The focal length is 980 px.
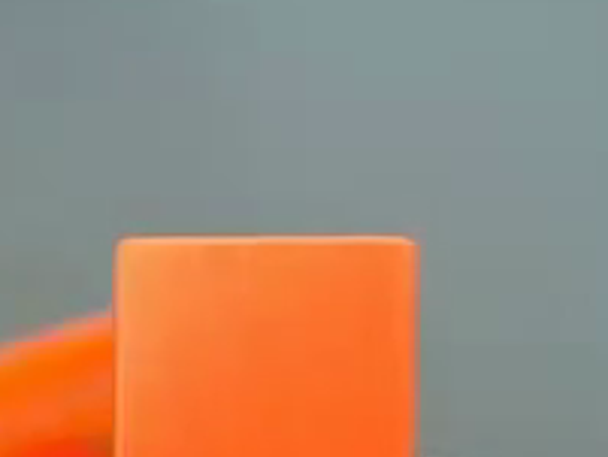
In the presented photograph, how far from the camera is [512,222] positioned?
29.3 cm

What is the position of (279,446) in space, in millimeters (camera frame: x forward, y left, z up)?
(92, 2, -21)

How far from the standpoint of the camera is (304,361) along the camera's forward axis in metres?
0.094

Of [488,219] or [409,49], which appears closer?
[488,219]

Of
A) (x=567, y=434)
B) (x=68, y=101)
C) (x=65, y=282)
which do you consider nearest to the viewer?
(x=567, y=434)

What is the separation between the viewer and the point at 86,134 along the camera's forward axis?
0.317 metres

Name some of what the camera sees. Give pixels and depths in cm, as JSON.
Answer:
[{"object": "red-orange brick", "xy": [270, 416], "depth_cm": 9.3}]

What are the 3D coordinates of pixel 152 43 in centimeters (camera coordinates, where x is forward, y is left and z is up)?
(33.6, 5.2, 6.1)

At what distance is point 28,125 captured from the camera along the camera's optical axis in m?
0.321

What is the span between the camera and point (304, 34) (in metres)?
0.335

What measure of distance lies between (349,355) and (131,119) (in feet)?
0.782

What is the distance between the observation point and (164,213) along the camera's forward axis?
0.985ft

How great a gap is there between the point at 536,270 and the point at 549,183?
0.030 m

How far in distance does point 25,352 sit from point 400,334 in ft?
0.454

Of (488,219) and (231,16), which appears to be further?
(231,16)

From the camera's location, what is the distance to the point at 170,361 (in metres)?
0.095

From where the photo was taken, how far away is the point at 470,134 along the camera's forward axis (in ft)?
1.019
